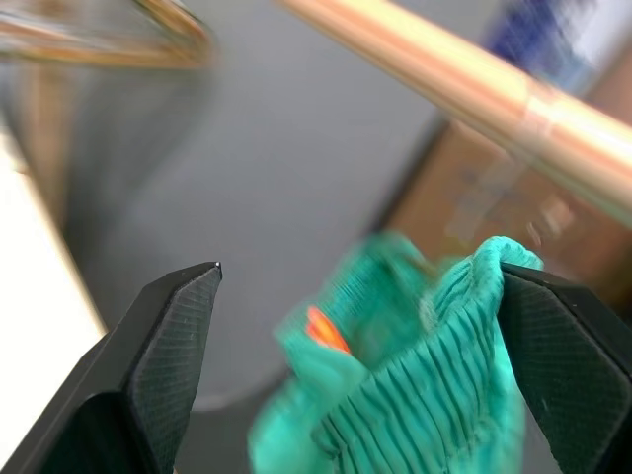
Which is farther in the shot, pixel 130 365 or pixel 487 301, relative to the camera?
pixel 487 301

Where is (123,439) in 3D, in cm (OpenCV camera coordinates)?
(-3.1, 3.3, 6.3)

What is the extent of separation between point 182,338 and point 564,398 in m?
0.075

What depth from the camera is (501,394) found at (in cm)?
9.3

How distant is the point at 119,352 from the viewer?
0.064m

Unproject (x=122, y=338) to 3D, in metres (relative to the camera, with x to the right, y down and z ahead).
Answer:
(-0.033, 0.018, 0.067)

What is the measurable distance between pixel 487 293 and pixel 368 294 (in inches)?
3.25

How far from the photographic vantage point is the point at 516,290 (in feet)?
0.288

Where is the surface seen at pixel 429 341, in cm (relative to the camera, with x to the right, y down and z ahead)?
(2.7, 2.4, 9.1)

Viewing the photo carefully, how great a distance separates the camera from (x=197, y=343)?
0.090m

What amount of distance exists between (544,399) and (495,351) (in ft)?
0.049

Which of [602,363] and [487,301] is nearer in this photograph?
[602,363]

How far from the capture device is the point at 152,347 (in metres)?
0.066

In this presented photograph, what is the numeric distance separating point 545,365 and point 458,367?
0.019m

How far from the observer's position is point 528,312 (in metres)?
0.084

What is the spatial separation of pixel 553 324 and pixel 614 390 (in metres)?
0.016

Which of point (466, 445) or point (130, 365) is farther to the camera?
point (466, 445)

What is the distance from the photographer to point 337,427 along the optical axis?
0.103 metres

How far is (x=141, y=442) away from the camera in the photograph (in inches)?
2.50

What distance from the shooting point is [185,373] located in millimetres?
80
